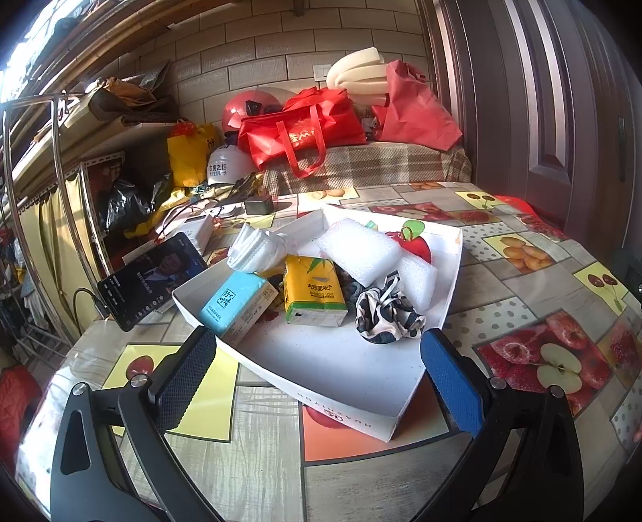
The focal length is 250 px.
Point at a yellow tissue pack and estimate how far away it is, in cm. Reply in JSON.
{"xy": [313, 289], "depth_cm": 22.6}
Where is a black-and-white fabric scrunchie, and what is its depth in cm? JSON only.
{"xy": [387, 311], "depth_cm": 20.5}
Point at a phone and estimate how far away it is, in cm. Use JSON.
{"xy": [153, 277], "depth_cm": 27.7}
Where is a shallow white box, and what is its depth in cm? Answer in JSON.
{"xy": [341, 361], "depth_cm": 19.5}
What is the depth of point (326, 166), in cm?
77.5
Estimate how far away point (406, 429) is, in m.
0.136
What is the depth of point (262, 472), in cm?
11.8
